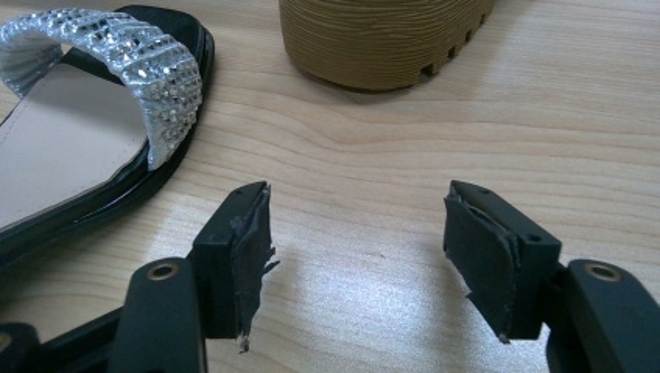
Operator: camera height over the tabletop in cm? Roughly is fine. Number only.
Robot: 11
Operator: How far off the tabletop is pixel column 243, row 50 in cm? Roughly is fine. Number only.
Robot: 0
